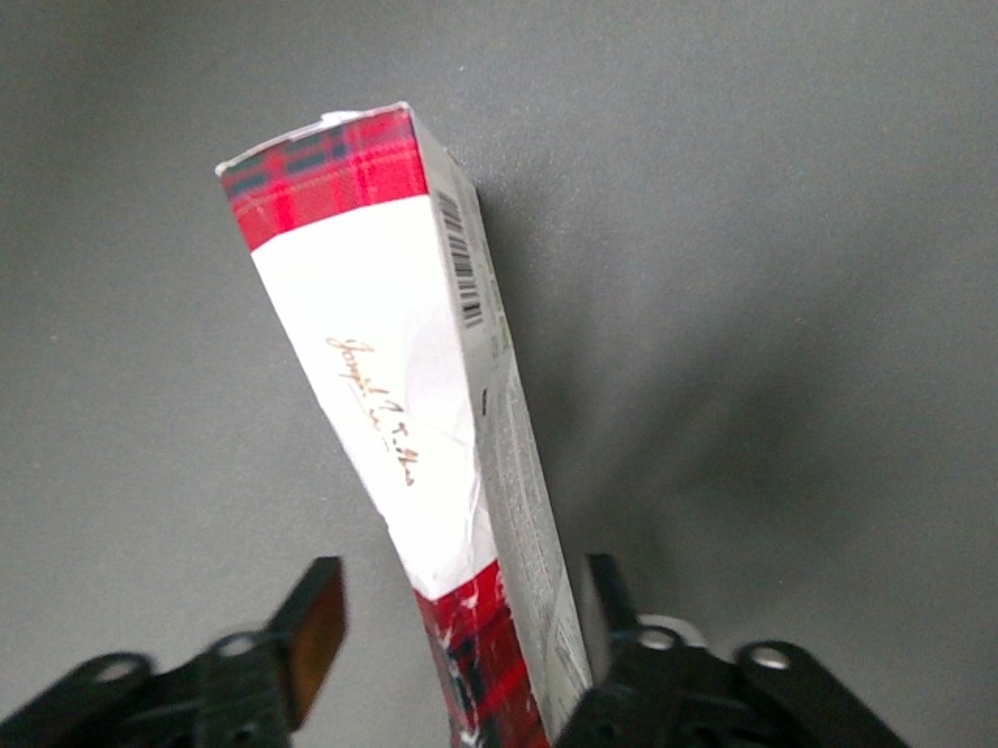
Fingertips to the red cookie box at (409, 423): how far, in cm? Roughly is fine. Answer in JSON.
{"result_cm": 6}

